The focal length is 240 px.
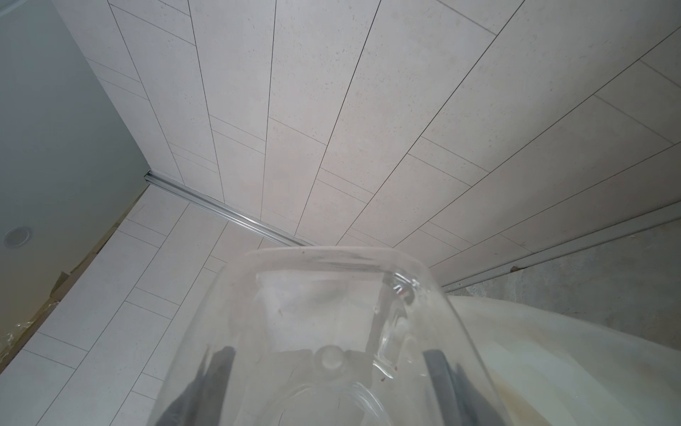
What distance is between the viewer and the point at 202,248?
0.710 meters

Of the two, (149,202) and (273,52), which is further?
(149,202)

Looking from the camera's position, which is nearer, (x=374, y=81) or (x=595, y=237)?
(x=374, y=81)

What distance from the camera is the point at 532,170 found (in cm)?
35.8

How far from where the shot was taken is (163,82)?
0.443 metres

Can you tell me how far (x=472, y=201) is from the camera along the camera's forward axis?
1.437ft

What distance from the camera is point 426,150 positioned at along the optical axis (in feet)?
1.268

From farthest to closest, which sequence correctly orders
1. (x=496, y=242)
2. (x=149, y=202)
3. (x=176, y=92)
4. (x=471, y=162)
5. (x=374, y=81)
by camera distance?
(x=149, y=202) → (x=496, y=242) → (x=176, y=92) → (x=471, y=162) → (x=374, y=81)

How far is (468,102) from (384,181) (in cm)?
18.6

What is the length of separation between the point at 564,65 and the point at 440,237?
34.2 cm

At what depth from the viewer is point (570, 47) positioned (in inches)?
9.73

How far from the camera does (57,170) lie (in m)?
1.173

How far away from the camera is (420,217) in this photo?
51.5 cm

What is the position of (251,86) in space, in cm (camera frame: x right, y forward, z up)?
(-13.0, 39.3, 21.5)

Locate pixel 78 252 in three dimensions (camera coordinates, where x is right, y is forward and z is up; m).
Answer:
(-1.820, 1.720, -0.173)

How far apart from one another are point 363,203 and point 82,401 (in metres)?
0.753

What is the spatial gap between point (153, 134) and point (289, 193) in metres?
0.352

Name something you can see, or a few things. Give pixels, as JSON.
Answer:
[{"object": "wide clear jar", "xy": [332, 331]}]
